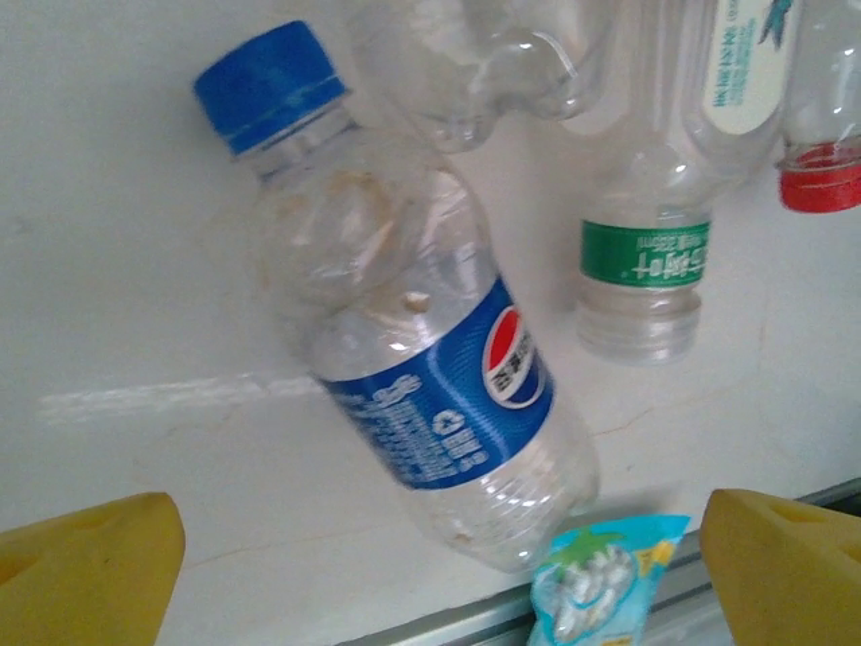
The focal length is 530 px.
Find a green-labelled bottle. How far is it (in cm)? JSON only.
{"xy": [642, 256], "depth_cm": 16.2}
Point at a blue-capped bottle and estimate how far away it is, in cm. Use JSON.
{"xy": [431, 365], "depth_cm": 12.2}
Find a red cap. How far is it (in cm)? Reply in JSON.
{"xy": [821, 175], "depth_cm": 19.9}
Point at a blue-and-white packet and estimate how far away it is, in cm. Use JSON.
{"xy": [599, 579], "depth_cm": 24.5}
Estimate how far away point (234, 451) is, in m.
0.165
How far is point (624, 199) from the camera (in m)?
0.162
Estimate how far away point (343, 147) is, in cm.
11.7
